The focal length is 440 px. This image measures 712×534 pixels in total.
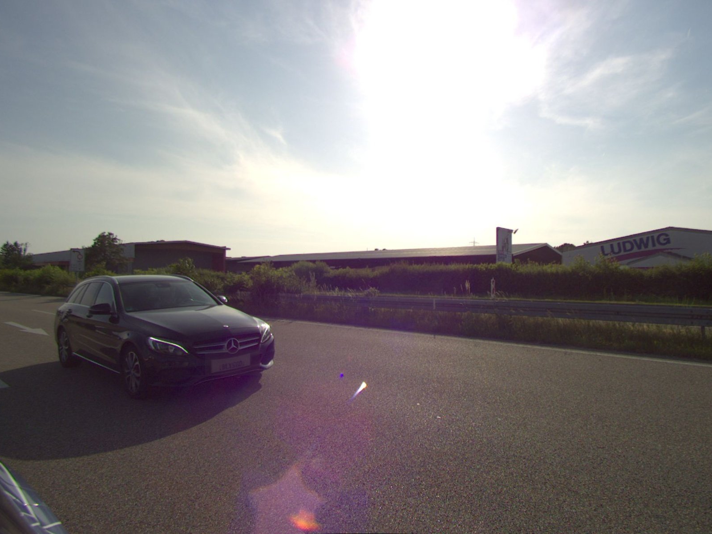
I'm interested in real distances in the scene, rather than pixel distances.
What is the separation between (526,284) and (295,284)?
70.7ft

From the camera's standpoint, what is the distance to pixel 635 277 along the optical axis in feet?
89.9

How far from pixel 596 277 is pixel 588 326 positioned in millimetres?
22678

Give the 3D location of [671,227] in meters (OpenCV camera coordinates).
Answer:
(30.93, -3.76, 42.70)

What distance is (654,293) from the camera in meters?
26.5

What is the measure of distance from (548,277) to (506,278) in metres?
3.00

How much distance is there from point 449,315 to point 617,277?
71.2 ft

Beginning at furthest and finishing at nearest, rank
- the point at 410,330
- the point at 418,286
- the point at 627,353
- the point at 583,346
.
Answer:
the point at 418,286, the point at 410,330, the point at 583,346, the point at 627,353

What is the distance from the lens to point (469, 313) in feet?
35.4

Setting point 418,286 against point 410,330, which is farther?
point 418,286

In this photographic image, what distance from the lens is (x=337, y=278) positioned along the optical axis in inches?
1798

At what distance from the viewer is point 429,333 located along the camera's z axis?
10.3 meters

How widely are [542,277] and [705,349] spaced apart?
82.3ft

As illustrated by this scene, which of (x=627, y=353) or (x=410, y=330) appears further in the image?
(x=410, y=330)

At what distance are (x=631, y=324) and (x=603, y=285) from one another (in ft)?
72.1

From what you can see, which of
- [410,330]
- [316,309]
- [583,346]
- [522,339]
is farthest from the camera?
[316,309]

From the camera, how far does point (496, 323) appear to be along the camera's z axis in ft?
33.5

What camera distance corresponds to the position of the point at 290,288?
623 inches

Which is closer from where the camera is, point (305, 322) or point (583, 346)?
point (583, 346)

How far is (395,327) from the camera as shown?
37.1ft

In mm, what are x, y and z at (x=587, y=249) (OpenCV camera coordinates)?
(25356, -1839, 47934)

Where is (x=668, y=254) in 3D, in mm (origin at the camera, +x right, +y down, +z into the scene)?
(27816, -1084, 38756)

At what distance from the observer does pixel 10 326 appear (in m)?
13.7
